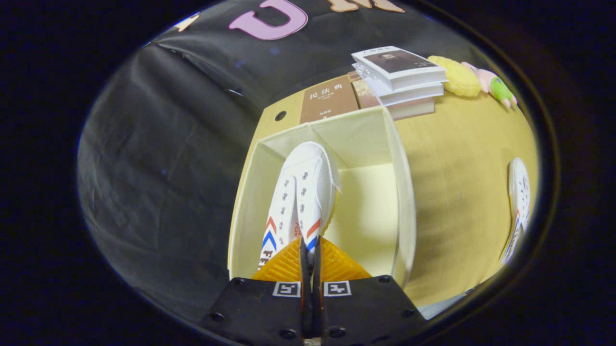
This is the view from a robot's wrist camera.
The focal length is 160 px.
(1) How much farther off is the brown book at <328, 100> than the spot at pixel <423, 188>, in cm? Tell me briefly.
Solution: Looks like 16.7 cm.
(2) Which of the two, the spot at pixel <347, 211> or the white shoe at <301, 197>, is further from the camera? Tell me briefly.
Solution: The spot at pixel <347, 211>, I'd say.
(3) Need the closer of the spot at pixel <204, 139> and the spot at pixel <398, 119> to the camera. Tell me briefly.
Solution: The spot at pixel <398, 119>, I think.
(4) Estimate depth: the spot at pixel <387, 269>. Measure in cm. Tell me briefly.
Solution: The spot at pixel <387, 269> sits about 19.7 cm away.
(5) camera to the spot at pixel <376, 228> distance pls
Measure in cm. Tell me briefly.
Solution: Maybe 23.6 cm.
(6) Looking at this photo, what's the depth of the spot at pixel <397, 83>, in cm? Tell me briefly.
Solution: 22.5 cm.
